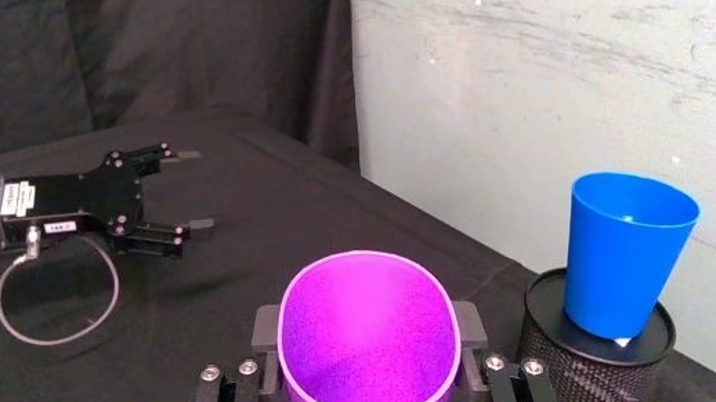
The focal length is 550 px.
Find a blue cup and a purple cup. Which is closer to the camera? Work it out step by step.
Blue cup: at (636, 232), depth ≈ 27.3 cm
Purple cup: at (369, 332), depth ≈ 17.3 cm
Depths: 17.3 < 27.3
Closer to the camera: purple cup
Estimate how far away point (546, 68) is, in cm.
75.4
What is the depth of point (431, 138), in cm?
98.0
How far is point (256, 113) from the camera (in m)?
0.99
